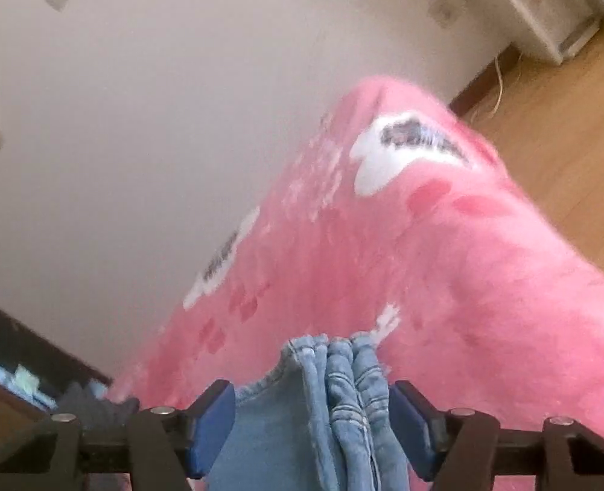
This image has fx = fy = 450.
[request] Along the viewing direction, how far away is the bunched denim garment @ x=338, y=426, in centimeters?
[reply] 23.6
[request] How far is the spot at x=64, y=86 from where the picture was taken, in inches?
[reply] 53.9
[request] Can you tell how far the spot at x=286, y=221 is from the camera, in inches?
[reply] 25.8
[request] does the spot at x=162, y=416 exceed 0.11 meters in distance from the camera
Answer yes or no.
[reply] no
